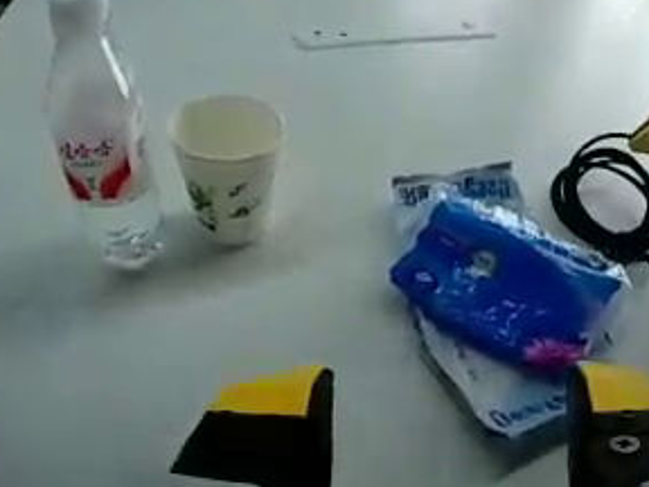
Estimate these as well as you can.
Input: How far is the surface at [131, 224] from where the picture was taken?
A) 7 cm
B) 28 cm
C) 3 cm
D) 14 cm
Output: B)
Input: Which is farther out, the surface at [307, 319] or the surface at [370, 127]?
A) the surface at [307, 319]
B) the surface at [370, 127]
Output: B)
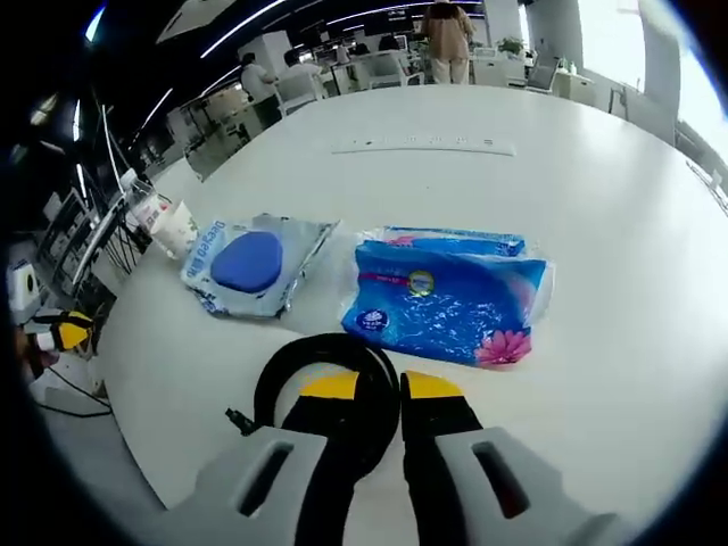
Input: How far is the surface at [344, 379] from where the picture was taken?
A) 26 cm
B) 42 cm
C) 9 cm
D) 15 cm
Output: C)
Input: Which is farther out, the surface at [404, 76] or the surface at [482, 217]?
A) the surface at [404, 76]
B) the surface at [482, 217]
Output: A)
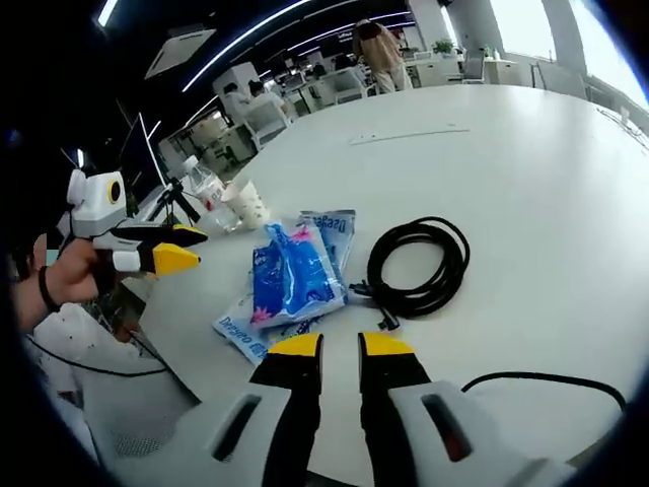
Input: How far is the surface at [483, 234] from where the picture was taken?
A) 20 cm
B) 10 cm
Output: A)
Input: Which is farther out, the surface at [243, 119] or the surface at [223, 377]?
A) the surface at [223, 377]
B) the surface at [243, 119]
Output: B)
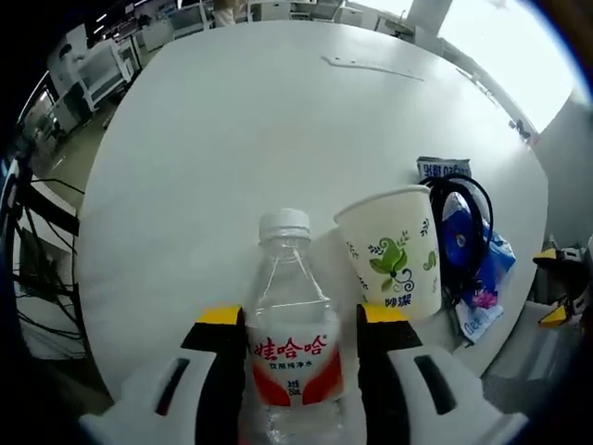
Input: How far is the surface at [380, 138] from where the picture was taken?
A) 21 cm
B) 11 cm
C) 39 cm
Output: A)
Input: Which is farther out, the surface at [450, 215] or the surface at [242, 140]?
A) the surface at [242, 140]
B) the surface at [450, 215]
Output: A)
